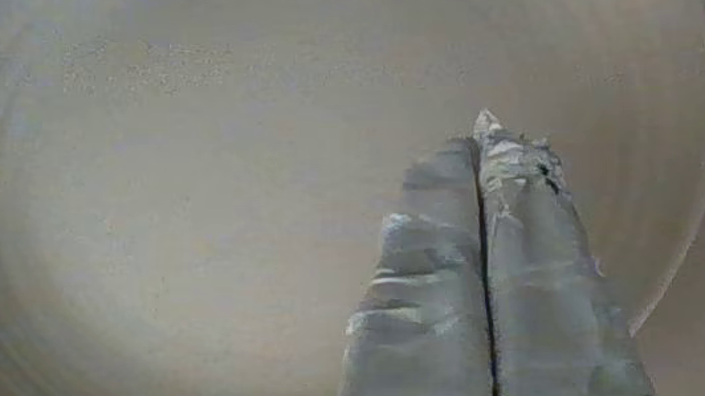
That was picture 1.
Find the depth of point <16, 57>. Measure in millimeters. around 242 mm
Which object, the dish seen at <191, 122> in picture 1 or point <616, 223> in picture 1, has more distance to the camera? the dish seen at <191, 122> in picture 1
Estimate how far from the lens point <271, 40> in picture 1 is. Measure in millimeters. around 238 mm
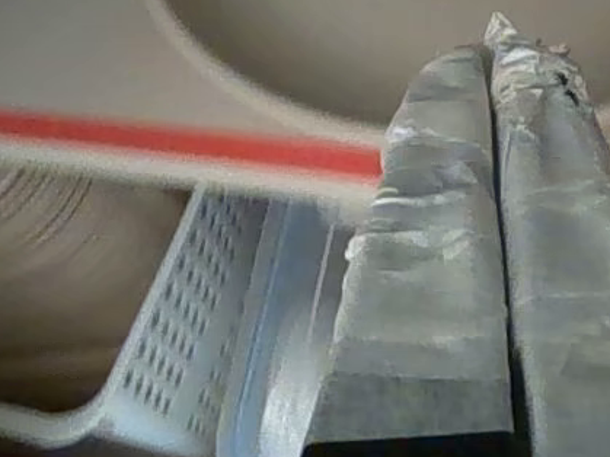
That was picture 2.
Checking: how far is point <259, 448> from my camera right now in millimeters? around 437 mm
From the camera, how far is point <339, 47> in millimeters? around 270 mm
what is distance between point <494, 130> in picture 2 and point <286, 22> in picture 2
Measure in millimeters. around 175 mm
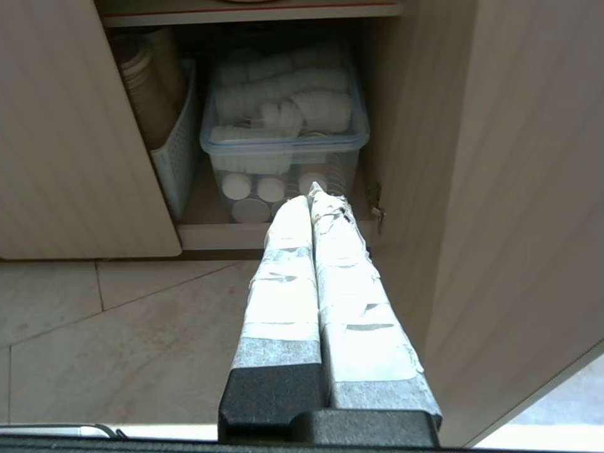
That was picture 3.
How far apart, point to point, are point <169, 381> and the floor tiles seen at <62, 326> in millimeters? around 267 mm
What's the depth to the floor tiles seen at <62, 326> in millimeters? around 799 mm
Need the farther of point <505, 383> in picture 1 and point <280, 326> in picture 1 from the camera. point <280, 326> in picture 1
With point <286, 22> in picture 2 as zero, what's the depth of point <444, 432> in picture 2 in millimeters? around -200 mm
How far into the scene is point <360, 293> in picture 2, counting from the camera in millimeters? around 90 mm
